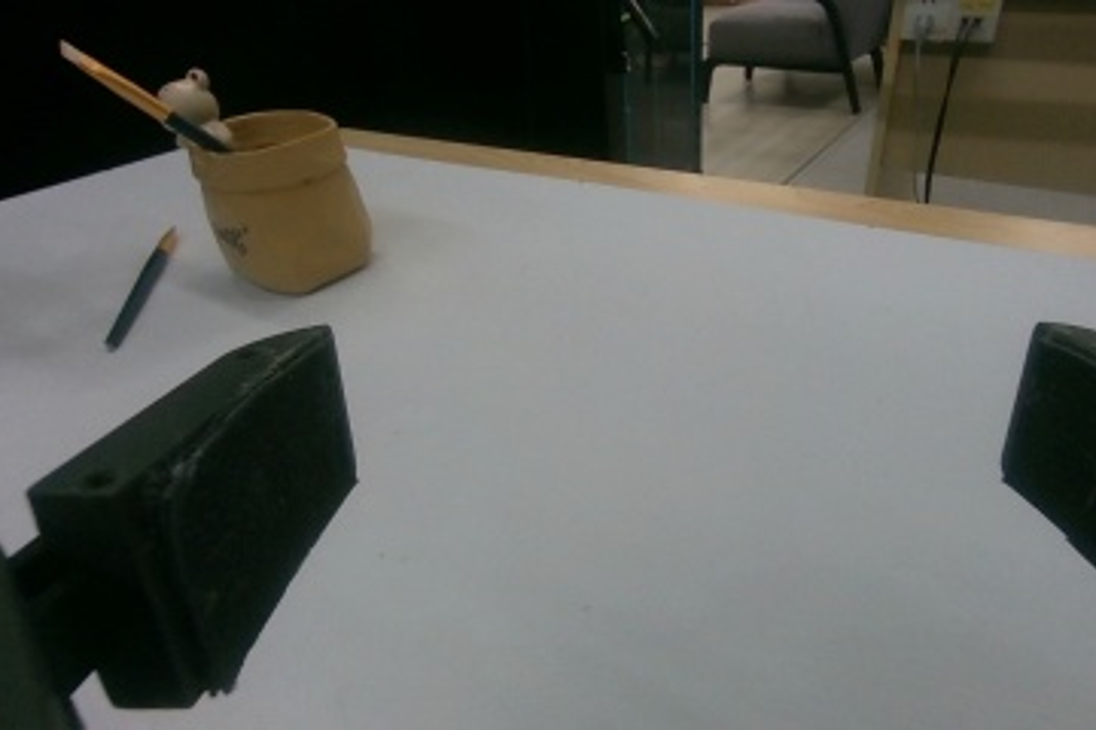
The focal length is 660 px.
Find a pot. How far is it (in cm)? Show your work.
Pixel: (284, 199)
Opposite edges: (210, 226), (351, 176)
Size in pixels = √((351 - 210)² + (226 - 176)²) = 150 px
Real size ≈ 7.5 cm
Distance from the camera = focal length · real size / size in pixels = 660 · 7.5 / 150 = 33.0 cm
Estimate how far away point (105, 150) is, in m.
0.96
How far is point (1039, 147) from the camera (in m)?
1.33
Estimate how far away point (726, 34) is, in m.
3.21
